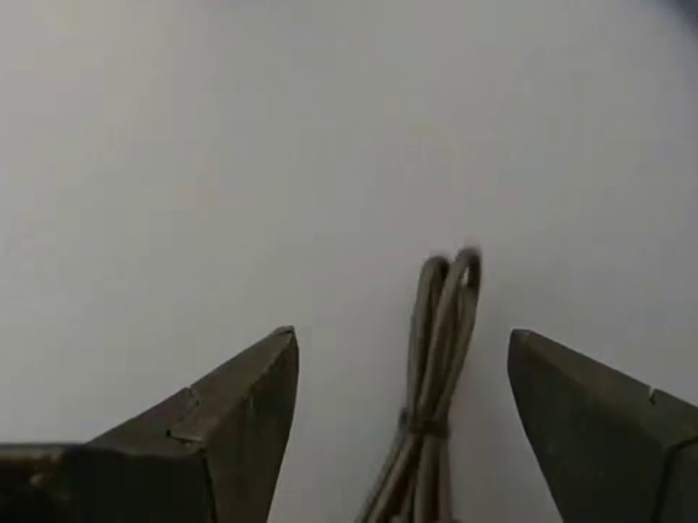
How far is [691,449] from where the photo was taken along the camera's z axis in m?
0.055

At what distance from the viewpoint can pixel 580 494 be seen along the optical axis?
0.251 ft

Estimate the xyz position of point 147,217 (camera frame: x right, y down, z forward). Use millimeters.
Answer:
(-78, -17, 185)

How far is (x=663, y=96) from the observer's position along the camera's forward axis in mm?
177

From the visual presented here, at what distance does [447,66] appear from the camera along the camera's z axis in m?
0.197

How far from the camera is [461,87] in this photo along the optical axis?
191mm

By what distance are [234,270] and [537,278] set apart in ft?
0.344

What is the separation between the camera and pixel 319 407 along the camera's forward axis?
14.7 centimetres

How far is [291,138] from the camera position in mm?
192

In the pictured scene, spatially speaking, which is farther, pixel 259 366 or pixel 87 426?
pixel 87 426

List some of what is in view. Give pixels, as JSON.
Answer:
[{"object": "black cable", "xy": [431, 379]}]

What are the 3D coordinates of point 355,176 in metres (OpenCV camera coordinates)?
(0.003, -0.032, 0.180)

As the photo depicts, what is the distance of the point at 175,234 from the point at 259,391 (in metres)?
0.119

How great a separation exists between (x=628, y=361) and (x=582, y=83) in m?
0.111

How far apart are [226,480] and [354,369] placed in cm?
8.8

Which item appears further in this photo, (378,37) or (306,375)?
(378,37)

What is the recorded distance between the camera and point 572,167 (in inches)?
6.69

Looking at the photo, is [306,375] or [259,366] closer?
[259,366]
